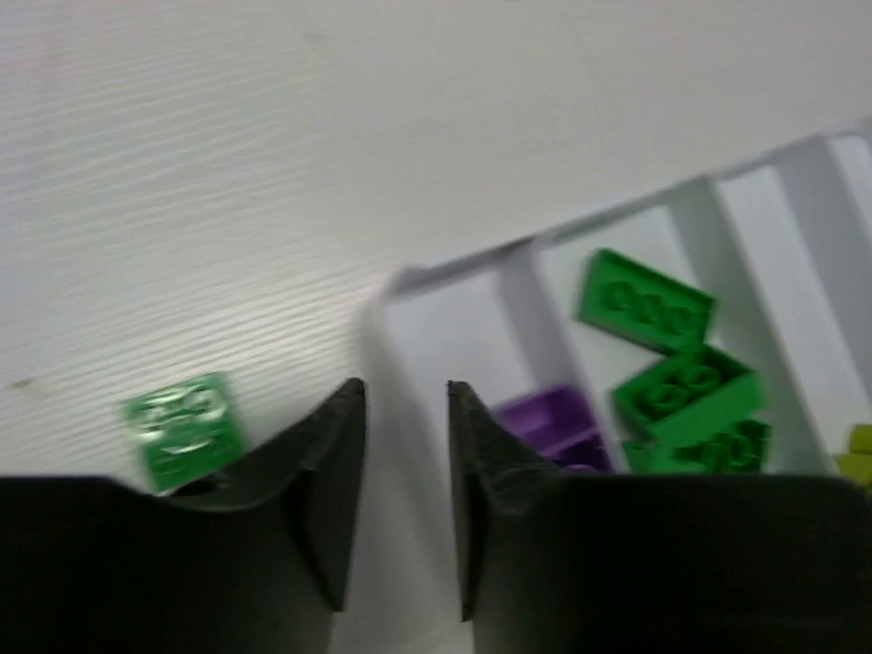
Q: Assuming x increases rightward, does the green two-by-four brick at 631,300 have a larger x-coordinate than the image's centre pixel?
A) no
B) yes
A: B) yes
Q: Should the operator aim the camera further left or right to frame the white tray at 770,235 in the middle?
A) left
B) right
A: B) right
